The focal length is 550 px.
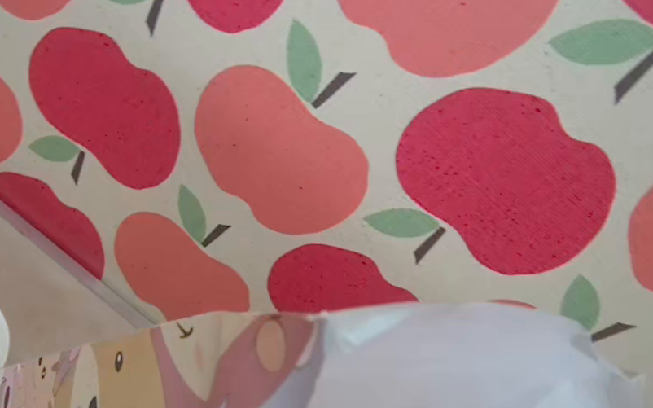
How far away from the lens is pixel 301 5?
0.496 meters

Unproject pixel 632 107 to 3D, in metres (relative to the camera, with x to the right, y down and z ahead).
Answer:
(0.222, -0.064, 0.500)

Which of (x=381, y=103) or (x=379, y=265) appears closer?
(x=381, y=103)

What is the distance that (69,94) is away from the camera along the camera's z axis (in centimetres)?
56.2

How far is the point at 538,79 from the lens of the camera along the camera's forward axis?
500 mm

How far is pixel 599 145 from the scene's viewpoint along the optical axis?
515mm

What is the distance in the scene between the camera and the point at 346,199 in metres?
0.571

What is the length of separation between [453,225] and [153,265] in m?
0.339

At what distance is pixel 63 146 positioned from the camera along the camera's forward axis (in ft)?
1.942

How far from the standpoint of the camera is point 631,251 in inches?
21.61

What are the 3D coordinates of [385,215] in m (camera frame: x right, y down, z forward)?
(0.051, 0.013, 0.572)

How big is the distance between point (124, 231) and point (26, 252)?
12.2 centimetres

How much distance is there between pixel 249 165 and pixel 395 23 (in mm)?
181

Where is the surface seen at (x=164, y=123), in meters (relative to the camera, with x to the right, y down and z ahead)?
(-0.171, -0.079, 0.562)

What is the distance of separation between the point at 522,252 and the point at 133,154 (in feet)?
1.304

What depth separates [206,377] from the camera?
0.093m

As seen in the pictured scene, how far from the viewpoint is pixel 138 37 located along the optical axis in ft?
1.720

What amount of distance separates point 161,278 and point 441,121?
357mm

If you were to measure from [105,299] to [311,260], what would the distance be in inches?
10.67
